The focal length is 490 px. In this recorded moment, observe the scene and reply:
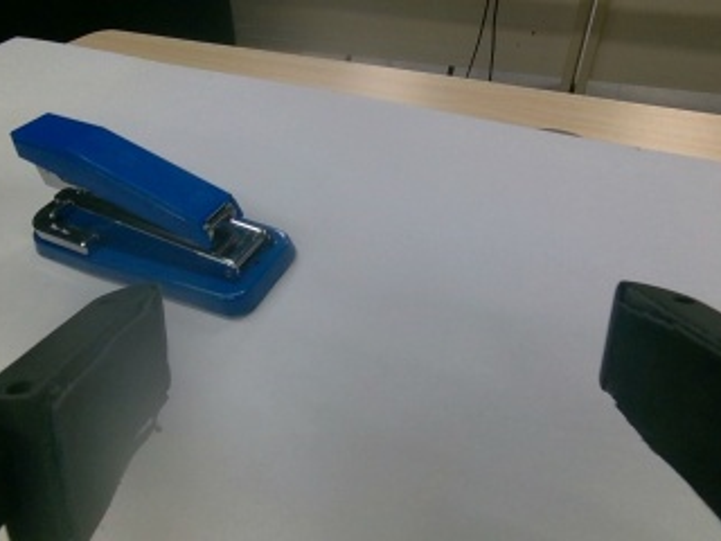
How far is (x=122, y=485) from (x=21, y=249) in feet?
0.52

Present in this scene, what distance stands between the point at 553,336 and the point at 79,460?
0.548ft

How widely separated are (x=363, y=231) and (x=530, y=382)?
0.10 metres

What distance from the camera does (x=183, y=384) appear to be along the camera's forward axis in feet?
0.60

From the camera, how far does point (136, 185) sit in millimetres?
199

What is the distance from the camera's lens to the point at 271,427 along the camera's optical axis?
0.17 m

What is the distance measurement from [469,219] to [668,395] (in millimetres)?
169

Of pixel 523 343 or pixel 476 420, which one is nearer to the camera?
pixel 476 420

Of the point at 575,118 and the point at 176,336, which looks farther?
the point at 575,118

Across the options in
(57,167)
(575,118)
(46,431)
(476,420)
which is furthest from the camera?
(575,118)

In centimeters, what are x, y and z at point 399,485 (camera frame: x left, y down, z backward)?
(-1.2, 6.7, -15.2)

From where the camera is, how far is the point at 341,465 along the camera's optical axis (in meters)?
0.16

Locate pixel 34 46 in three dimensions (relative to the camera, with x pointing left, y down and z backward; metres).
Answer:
(0.329, -0.227, -0.477)

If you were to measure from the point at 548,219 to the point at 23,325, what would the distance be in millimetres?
245

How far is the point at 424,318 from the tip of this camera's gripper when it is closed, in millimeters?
90

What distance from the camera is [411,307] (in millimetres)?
203

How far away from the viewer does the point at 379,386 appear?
0.582 ft

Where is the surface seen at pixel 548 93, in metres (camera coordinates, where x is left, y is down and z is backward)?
(-0.144, -0.136, -0.381)

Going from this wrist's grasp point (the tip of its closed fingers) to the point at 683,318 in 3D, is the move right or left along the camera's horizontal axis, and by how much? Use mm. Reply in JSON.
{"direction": "right", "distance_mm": 47}

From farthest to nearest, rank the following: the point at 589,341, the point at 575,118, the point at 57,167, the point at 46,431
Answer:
1. the point at 575,118
2. the point at 57,167
3. the point at 589,341
4. the point at 46,431

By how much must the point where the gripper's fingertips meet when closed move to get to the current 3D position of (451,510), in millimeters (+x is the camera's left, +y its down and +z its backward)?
(-23, 65, -33)

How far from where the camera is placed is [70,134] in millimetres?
212

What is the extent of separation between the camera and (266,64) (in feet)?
1.51

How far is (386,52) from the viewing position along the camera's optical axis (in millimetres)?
1424

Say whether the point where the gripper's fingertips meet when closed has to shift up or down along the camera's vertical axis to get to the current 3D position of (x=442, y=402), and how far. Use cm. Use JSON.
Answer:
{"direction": "down", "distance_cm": 3.9}

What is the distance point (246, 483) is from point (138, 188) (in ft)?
0.41

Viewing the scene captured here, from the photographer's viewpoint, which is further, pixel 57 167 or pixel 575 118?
pixel 575 118
